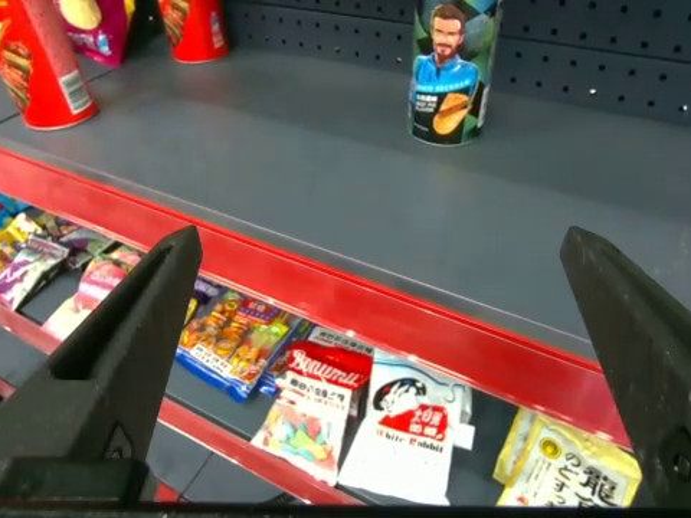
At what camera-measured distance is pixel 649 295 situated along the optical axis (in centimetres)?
9.6

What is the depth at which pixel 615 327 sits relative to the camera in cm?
10.0

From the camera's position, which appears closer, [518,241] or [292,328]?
[518,241]

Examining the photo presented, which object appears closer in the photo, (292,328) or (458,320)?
(458,320)

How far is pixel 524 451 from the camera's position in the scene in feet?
2.017

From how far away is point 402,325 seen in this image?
289 mm

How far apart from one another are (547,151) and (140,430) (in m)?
0.392

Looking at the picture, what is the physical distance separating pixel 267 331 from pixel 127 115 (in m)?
0.394

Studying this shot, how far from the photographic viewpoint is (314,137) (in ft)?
1.378

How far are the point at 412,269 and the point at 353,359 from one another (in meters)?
0.422

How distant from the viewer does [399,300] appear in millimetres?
286

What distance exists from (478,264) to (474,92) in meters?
0.154

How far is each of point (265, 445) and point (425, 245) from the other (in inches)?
17.80

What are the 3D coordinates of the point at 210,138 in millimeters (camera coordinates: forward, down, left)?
(419, -106, 118)

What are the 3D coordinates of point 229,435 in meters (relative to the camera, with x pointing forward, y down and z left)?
(0.667, 0.248, 0.161)

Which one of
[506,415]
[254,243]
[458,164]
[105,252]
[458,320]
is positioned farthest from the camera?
[105,252]

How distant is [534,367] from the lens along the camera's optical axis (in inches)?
10.30

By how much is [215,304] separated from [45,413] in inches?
29.03

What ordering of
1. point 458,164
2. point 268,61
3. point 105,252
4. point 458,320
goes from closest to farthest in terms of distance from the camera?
point 458,320
point 458,164
point 268,61
point 105,252

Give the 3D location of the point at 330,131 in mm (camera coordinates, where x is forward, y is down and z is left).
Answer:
(427, -114, 13)

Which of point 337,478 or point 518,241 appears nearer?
point 518,241

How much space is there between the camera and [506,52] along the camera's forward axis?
46.0 cm

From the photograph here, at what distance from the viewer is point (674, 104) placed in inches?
16.75
